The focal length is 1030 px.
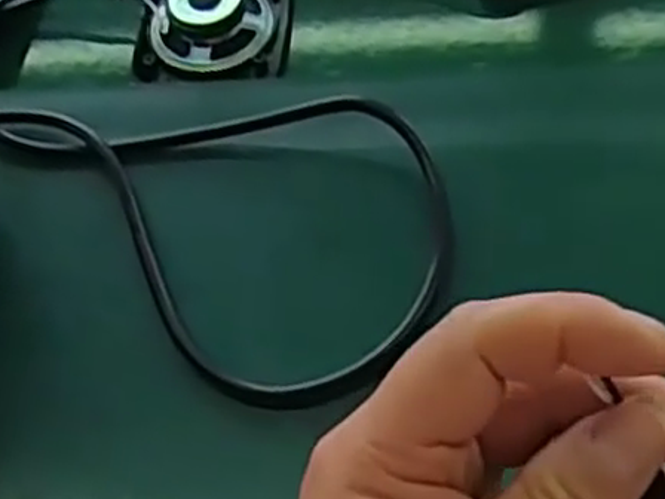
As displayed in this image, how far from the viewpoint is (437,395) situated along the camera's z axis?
202 millimetres

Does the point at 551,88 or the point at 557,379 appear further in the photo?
the point at 551,88

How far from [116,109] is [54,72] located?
0.054 m

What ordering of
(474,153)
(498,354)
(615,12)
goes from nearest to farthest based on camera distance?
(498,354) < (474,153) < (615,12)

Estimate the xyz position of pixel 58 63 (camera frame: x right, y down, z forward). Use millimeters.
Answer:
(-126, -86, 474)

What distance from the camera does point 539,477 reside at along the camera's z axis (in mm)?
206

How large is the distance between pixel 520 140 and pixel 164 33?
166 mm

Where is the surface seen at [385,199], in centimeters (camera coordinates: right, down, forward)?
(2.0, -1.9, 39.2)

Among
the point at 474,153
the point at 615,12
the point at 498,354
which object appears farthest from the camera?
the point at 615,12

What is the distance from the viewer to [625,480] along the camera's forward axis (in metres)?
0.207

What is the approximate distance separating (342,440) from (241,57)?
0.277m

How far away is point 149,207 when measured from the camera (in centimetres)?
39.9

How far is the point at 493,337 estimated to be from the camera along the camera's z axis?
0.657 feet

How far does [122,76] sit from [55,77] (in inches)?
1.36

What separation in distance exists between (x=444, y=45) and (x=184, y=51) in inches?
4.42

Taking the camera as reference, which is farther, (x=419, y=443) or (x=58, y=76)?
(x=58, y=76)

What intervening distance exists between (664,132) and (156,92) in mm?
209

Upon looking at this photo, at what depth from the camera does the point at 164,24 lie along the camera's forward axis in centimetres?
46.1

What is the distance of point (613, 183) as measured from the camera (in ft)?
1.273

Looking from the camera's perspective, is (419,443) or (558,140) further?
(558,140)

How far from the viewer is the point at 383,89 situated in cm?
42.5

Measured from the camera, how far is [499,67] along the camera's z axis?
1.408ft

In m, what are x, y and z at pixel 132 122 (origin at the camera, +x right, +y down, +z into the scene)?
(-0.083, -0.053, 0.429)
